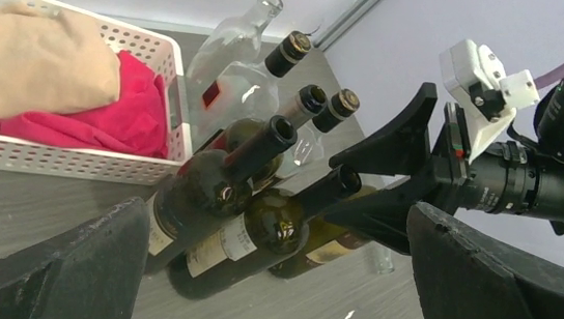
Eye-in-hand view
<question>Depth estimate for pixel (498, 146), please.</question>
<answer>34.8 cm</answer>
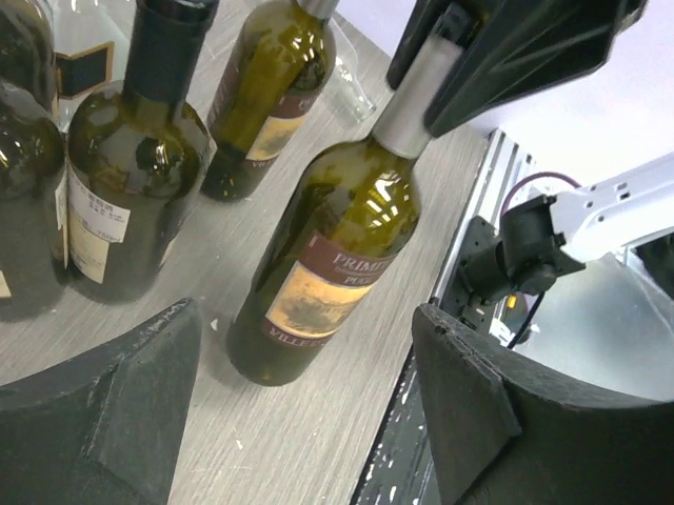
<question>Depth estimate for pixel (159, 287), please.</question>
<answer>40.0 cm</answer>
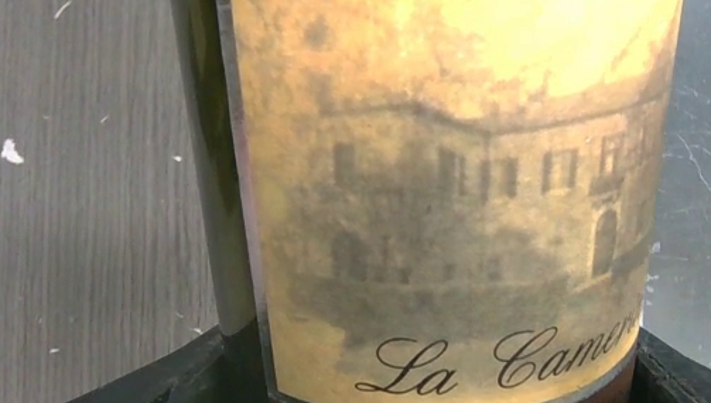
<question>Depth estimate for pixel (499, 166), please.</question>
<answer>6.6 cm</answer>
